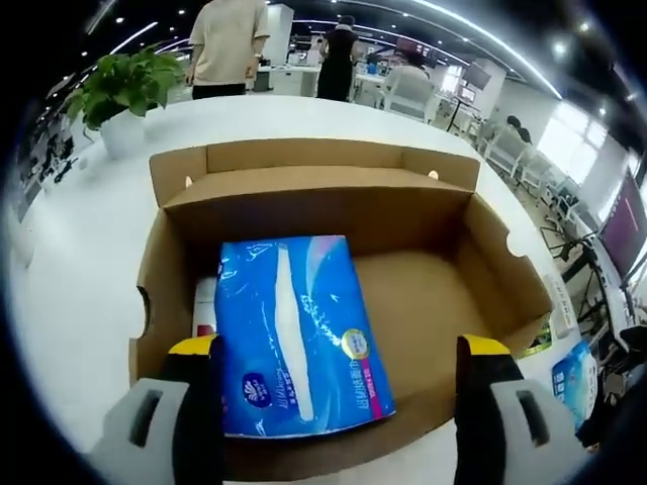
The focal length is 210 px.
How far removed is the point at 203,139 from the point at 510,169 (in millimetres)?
2998

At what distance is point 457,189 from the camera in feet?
0.62

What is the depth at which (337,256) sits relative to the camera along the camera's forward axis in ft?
0.51

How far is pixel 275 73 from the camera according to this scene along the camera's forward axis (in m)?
2.07

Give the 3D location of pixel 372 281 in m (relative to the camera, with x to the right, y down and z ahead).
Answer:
(0.035, 0.035, 0.203)

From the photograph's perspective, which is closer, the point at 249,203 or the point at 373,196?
the point at 249,203

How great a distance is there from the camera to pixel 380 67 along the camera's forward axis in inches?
143.08

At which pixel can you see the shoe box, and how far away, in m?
[313, 192], 0.148 m

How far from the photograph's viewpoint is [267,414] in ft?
0.26

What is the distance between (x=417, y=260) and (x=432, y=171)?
5.01 inches

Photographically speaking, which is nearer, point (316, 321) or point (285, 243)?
point (316, 321)

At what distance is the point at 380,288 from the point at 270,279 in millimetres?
110

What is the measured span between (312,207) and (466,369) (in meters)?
0.14

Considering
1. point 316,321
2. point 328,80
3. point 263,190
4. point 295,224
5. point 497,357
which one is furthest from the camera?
point 328,80

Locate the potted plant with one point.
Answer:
(119, 93)

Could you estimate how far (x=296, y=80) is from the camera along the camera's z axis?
84.13 inches

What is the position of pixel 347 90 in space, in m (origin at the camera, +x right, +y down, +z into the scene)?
(0.129, -1.840, 2.036)

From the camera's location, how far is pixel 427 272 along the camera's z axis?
22.1 cm

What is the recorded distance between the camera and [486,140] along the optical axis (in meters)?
2.03
